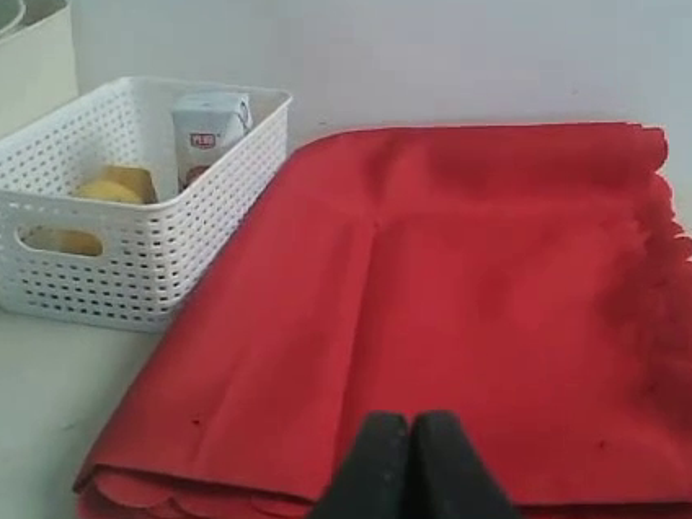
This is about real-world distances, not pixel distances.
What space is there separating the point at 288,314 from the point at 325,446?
0.106 metres

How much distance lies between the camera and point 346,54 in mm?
651

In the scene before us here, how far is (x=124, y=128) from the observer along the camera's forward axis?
0.650 metres

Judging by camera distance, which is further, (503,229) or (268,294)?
(503,229)

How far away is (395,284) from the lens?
51.1cm

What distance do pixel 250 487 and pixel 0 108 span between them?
1.068ft

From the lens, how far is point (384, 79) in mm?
656

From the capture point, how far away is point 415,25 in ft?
2.063

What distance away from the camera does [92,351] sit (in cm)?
48.0

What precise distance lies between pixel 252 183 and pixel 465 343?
0.653 feet

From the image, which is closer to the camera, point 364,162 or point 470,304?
point 470,304

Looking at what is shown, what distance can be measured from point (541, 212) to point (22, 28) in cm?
38.2

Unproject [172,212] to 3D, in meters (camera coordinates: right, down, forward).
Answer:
(-0.096, -0.026, 0.453)

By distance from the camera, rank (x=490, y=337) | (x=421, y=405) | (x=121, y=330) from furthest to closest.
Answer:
(x=121, y=330) > (x=490, y=337) > (x=421, y=405)

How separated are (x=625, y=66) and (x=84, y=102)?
16.14 inches

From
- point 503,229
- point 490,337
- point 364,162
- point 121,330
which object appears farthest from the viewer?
point 364,162

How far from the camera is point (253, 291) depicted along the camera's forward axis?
0.482 m

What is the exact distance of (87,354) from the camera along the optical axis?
0.478 meters

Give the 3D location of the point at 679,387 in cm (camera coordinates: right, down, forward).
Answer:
(17.0, 6.5, 40.2)

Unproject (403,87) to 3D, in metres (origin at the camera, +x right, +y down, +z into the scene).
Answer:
(0.048, -0.142, 0.657)

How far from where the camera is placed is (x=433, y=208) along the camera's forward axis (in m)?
0.605

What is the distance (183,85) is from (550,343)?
0.357m

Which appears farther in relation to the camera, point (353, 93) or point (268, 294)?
point (353, 93)
